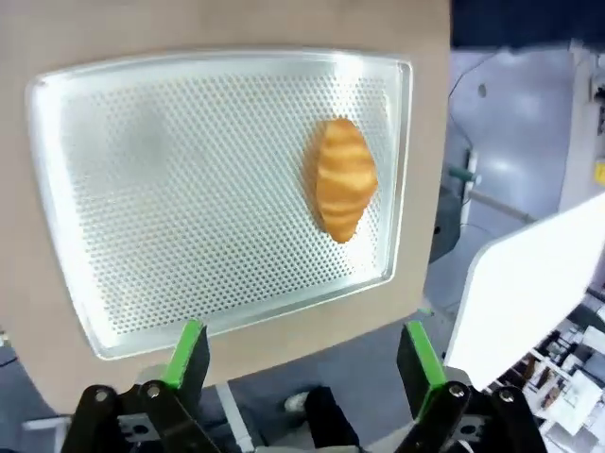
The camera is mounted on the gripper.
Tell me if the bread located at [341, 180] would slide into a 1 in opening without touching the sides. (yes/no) No
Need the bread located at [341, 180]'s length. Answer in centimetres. It's 13.5 cm long.
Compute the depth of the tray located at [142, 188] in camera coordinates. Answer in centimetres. 29.9 cm, roughly.
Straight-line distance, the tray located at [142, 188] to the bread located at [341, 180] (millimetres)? They're about 197 mm apart.
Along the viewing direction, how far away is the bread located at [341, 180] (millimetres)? About 342 mm from the camera.
